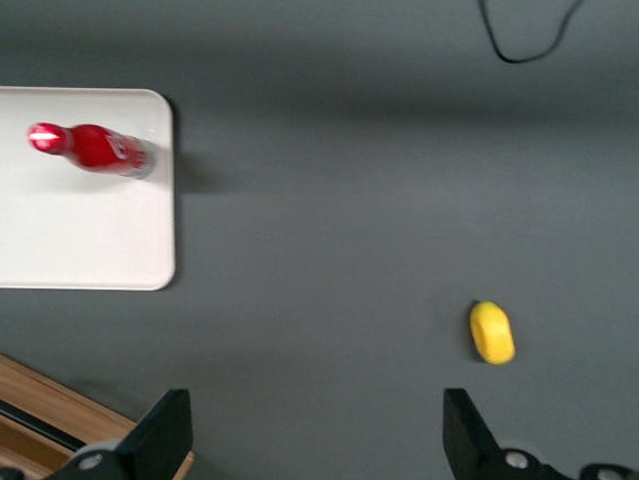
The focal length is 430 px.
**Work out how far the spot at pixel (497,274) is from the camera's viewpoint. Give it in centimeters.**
58.9 cm

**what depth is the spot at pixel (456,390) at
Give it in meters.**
0.126 m

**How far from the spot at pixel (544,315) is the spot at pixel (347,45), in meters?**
0.463 m

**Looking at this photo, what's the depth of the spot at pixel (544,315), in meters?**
0.591 m

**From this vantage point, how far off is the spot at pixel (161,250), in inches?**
23.6 in

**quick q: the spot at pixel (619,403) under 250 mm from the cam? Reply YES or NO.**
NO

